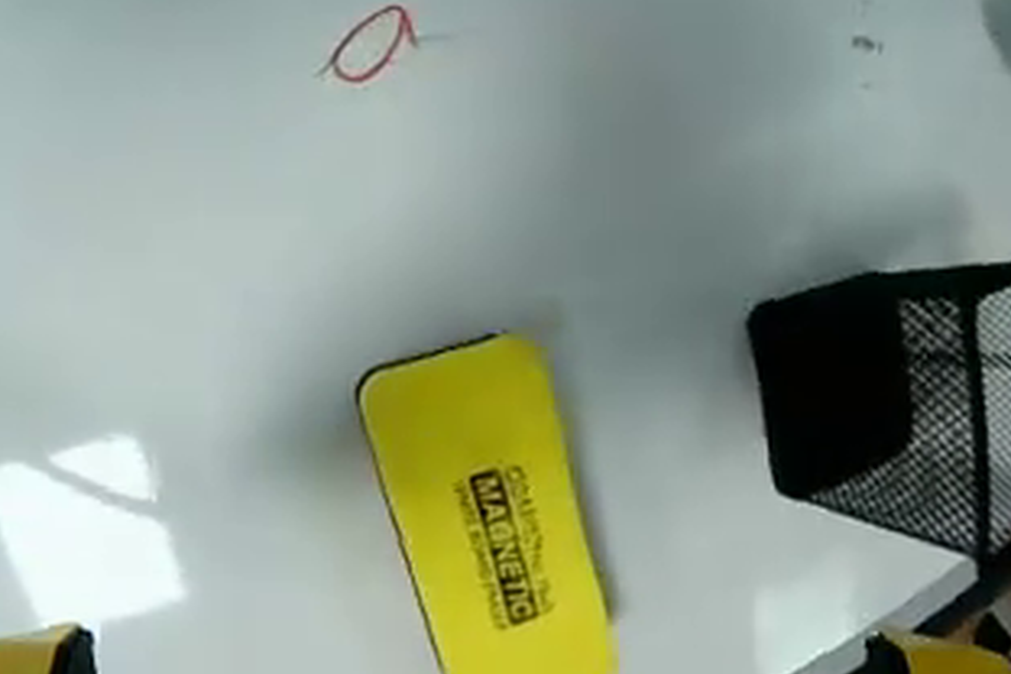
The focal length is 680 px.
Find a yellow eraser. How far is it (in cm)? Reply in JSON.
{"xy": [468, 439], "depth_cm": 17.5}
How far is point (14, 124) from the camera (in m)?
0.168
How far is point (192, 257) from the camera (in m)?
0.182
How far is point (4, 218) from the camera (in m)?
0.168
